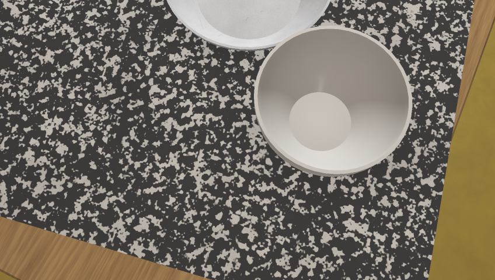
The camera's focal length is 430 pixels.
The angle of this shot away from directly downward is 15 deg.
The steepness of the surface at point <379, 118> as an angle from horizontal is 58 deg.
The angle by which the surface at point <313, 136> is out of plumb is 90 deg.
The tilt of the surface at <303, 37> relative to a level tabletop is 87 deg.
